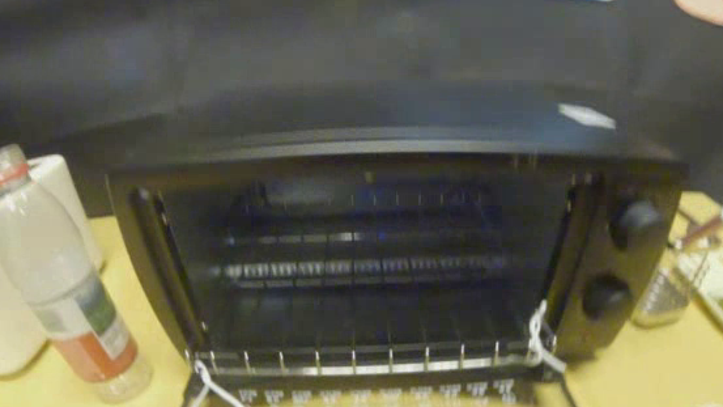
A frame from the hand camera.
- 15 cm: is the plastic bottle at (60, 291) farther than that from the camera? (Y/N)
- Y
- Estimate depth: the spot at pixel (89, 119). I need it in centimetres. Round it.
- 51 cm
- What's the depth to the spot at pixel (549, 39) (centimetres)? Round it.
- 50 cm
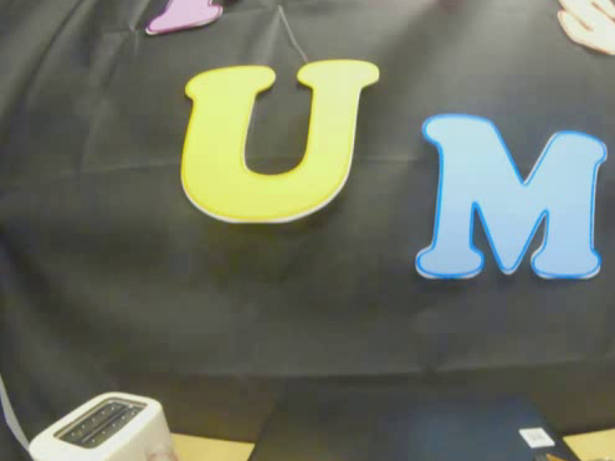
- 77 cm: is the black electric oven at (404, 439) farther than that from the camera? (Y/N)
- N
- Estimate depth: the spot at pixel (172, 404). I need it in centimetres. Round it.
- 69 cm
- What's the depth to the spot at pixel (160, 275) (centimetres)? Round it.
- 69 cm
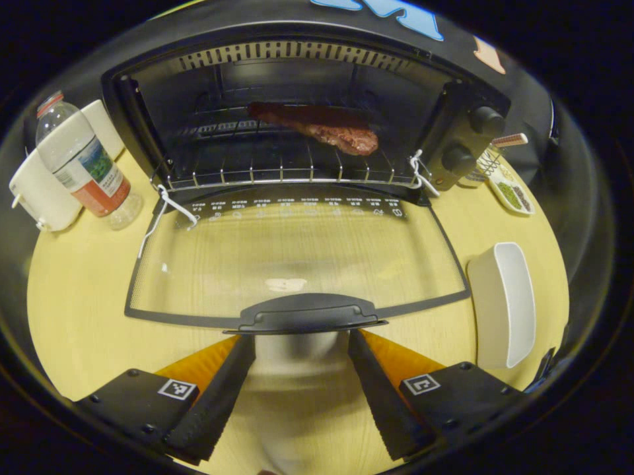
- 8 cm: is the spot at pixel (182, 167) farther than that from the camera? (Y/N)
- Y
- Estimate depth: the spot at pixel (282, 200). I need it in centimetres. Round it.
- 21 cm
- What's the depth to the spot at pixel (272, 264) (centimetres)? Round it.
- 18 cm
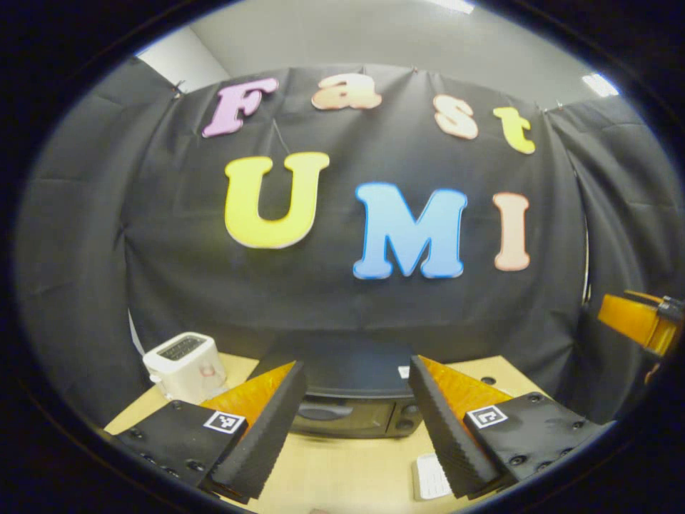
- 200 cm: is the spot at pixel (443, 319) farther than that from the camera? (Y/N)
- N
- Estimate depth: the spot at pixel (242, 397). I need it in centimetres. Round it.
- 9 cm
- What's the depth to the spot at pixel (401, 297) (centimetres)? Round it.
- 69 cm
